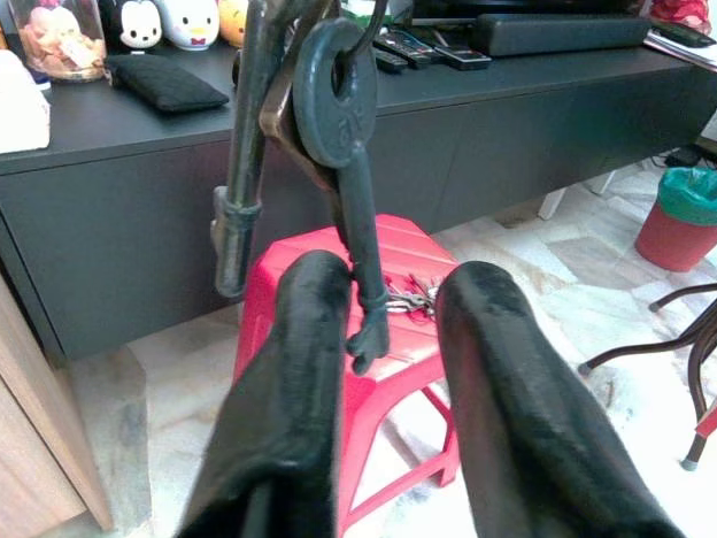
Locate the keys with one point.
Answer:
[333, 163]

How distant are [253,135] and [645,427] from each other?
1.207 metres

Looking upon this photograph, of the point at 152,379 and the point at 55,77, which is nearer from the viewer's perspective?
the point at 55,77

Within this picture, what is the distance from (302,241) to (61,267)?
0.313 metres

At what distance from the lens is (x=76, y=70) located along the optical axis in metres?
0.656

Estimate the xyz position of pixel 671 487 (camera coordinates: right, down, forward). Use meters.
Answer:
(0.626, 0.438, 0.940)

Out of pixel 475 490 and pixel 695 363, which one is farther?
pixel 695 363

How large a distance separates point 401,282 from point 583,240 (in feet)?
3.935

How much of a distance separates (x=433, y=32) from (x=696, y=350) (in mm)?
894

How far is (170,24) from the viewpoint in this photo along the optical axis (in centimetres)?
80.1

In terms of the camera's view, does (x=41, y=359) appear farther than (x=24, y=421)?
Yes

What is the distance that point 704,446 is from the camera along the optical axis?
955mm

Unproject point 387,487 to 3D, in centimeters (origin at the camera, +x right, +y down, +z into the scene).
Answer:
(4.6, 34.5, 74.5)

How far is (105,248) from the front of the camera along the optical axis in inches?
24.75

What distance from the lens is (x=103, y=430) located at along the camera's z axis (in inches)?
34.54

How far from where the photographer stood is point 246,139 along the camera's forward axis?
112 mm

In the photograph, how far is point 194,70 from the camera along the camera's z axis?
30.15 inches

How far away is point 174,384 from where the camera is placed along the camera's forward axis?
972 millimetres
